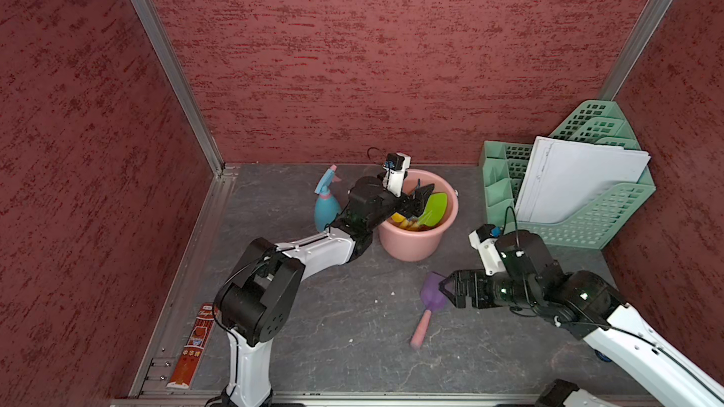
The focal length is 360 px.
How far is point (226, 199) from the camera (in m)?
1.174
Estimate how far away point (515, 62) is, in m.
0.973
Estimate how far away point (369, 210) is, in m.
0.733
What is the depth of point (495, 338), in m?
0.877
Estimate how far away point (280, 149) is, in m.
1.220
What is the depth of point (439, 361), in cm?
84.2
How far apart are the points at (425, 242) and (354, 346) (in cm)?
30.9
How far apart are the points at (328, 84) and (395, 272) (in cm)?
55.5
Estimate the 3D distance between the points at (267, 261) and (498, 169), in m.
0.847
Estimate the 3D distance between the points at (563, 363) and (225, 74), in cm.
113.0
